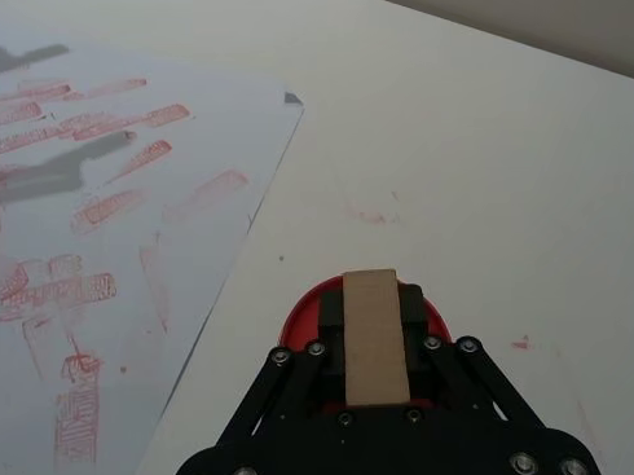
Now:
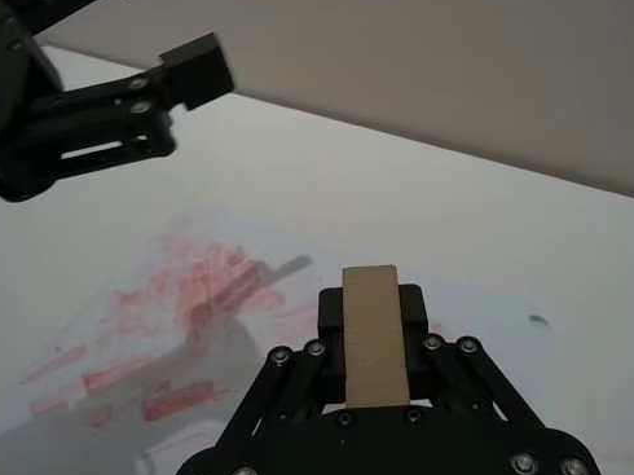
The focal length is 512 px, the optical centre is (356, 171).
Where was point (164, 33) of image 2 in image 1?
out of view
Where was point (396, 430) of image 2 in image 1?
on the gripper
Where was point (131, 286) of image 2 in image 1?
out of view
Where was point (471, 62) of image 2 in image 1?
out of view
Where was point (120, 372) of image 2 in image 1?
out of view
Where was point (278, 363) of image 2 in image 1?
on the gripper
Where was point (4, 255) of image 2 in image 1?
out of view
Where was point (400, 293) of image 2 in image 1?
on the gripper
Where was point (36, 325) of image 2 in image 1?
out of view
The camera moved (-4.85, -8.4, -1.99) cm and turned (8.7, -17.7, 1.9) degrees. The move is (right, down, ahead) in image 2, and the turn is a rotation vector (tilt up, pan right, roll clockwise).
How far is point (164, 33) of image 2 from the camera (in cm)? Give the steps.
Same point in image 1: out of view, so can't triangulate
Depth by eye ≈ 56.2 cm
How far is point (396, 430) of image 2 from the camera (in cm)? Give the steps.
Same point in image 1: it moves with the camera, so can't triangulate
Depth by eye ≈ 10.6 cm
